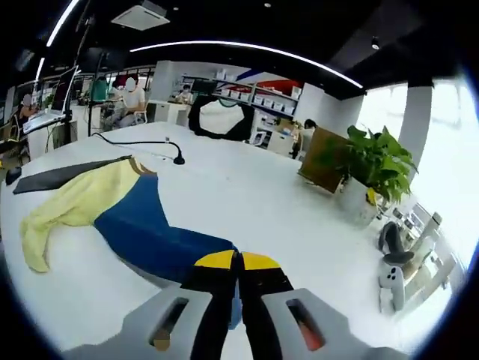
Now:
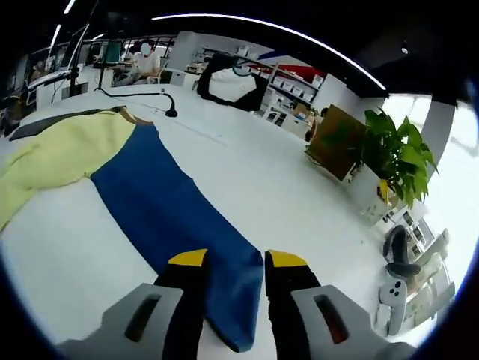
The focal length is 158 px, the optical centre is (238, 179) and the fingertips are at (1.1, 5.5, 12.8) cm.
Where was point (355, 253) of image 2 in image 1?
[351, 254]
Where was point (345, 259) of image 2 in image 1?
[344, 260]
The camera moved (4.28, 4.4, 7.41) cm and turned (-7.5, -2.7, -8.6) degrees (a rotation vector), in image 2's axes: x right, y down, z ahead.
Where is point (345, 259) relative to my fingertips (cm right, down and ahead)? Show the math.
In image 1: (344, 260)
Lens distortion: too large to triangulate
Depth by eye ≈ 20.8 cm
Right of the camera ≈ 19.3 cm
Down from the camera ≈ 14.5 cm
Offset = (right, down, depth) − fingertips = (19.3, 14.5, 20.8) − (1.1, 5.5, 12.8) = (18.2, 9.0, 8.0) cm
Between the fingers? no
